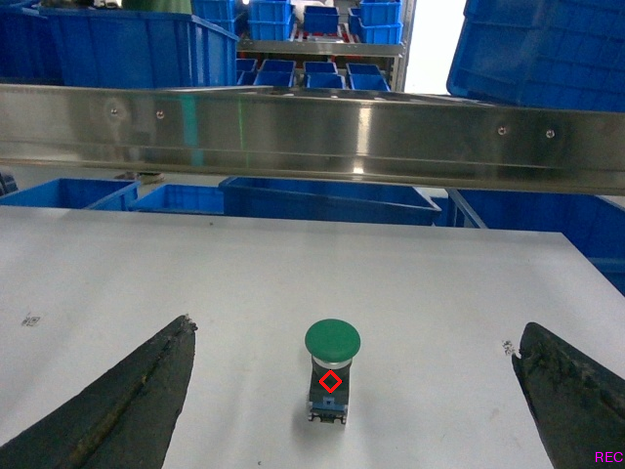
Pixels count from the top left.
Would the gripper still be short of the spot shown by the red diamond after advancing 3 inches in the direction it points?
yes
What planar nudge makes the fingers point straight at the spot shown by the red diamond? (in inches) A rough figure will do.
left: 0 / down: 6
